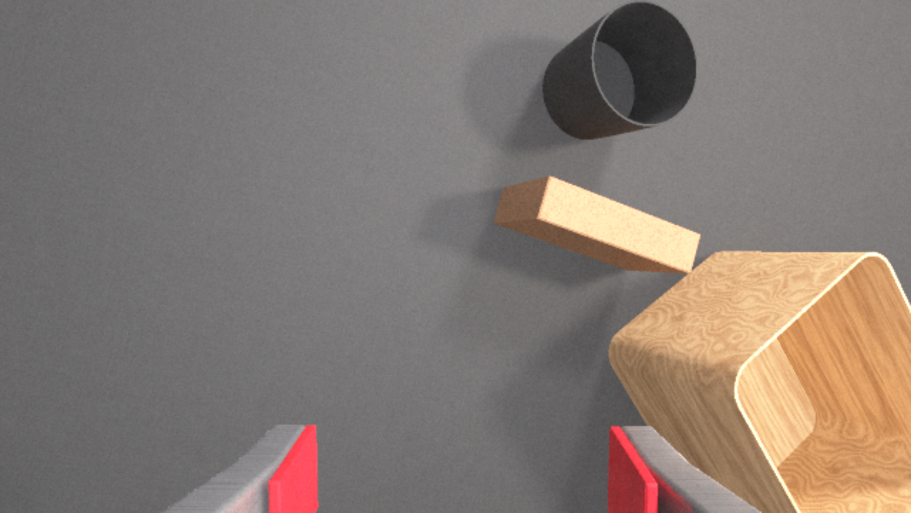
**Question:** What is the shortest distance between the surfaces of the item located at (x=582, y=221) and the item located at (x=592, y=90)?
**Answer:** Roughly 39 millimetres

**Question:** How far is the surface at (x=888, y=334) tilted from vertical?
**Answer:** Roughly 0°

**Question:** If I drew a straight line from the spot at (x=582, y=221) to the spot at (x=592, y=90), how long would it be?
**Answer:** Roughly 65 millimetres

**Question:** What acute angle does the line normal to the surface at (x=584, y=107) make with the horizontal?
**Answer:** Roughly 3°

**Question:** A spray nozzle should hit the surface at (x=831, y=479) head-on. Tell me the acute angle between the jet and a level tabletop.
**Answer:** Roughly 0°

